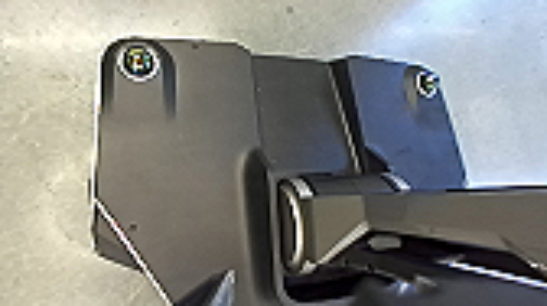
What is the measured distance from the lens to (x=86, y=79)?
0.69m

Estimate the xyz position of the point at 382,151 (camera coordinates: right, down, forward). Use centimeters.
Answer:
(20.0, -0.3, 54.2)

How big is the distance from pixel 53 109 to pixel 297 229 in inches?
24.83

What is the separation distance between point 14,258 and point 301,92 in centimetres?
67.7

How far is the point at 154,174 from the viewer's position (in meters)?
0.41

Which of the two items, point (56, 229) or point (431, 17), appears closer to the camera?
point (56, 229)

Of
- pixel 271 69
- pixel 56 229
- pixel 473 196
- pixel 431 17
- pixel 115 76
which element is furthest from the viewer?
pixel 431 17

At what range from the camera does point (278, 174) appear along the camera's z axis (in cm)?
41.3

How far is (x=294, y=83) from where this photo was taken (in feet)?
1.88

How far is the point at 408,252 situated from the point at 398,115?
0.35 metres

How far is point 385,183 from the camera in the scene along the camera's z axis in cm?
42.3

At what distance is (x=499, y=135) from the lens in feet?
3.57

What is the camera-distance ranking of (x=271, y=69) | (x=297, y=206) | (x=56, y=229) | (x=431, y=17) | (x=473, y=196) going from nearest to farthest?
(x=473, y=196)
(x=297, y=206)
(x=271, y=69)
(x=56, y=229)
(x=431, y=17)

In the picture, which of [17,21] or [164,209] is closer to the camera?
[164,209]

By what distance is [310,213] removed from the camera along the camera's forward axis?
1.139ft

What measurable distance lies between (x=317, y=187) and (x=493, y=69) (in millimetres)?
1098

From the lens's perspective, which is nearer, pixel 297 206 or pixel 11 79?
pixel 297 206

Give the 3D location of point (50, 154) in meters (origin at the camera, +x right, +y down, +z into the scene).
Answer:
(-0.488, 0.003, 0.647)

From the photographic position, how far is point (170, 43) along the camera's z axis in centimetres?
45.9

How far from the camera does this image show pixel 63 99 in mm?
668

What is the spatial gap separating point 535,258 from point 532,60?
1.45 metres

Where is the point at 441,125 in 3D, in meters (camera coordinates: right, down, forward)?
(0.346, -0.058, 0.610)

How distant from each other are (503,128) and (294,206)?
111.0cm
